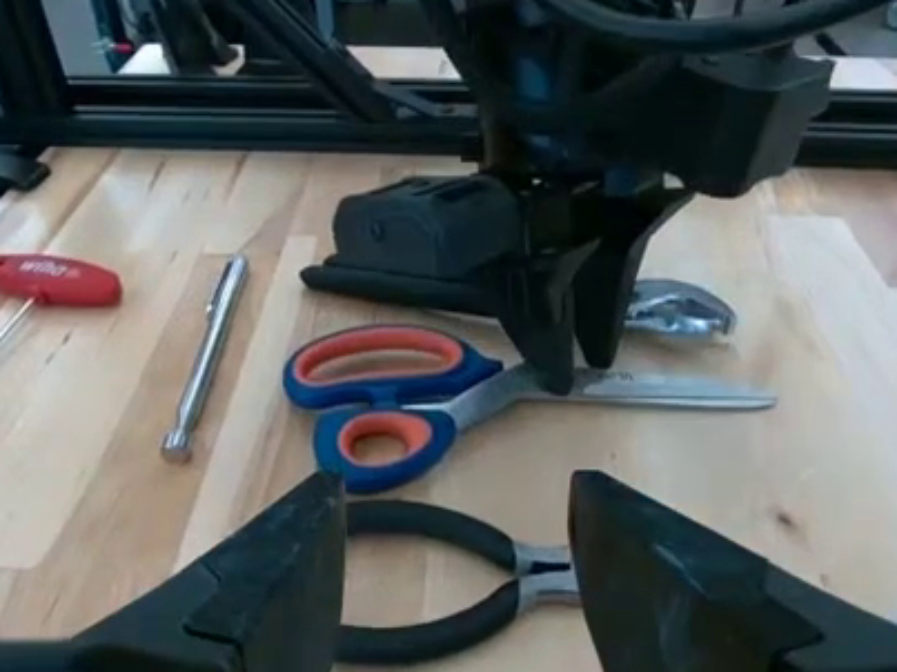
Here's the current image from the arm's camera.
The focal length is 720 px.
What translation, sideways and vertical only, points the jaws at the black-handled pliers near 477,621? In inches, please.
Right by 0.6 inches / down by 3.8 inches.
How far does the hand have to reach forward to get level with the scissors near 412,392? In inches, please.
Around 6.9 inches.
Camera-to-black-handled pliers near 477,621 range? In inches, please.
Around 8.8 inches.
